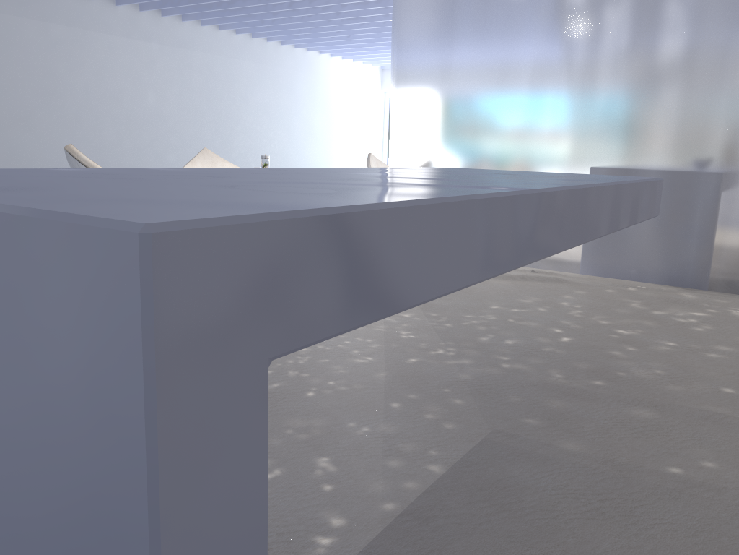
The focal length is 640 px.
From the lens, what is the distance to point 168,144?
29.5 feet

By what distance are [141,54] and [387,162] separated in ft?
20.6

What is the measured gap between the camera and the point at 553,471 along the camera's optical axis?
776mm

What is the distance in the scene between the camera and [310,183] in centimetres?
51

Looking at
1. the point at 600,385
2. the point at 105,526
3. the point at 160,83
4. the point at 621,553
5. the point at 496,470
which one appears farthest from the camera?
the point at 160,83

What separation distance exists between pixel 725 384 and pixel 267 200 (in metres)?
1.05

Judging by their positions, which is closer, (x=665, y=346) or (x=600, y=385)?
(x=600, y=385)

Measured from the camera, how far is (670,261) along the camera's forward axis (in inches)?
83.2

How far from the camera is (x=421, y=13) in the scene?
8.05ft

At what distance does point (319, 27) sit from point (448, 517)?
30.0ft

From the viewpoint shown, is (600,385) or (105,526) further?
(600,385)

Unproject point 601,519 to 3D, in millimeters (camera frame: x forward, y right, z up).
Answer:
(673, 244, -255)

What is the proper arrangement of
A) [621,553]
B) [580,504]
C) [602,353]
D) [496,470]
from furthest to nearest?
[602,353] > [496,470] > [580,504] > [621,553]

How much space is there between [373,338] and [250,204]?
0.98 m

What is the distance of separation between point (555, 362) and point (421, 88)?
63.9 inches

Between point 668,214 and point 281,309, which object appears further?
point 668,214

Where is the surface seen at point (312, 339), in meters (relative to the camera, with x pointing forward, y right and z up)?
(0.30, -0.03, -0.03)

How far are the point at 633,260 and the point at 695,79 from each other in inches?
23.8

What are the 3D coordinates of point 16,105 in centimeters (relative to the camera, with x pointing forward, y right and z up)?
(719, -396, 193)

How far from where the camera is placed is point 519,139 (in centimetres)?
233

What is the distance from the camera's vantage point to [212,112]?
959cm

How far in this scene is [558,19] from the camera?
220 centimetres

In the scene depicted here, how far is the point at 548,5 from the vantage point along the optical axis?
2201 millimetres
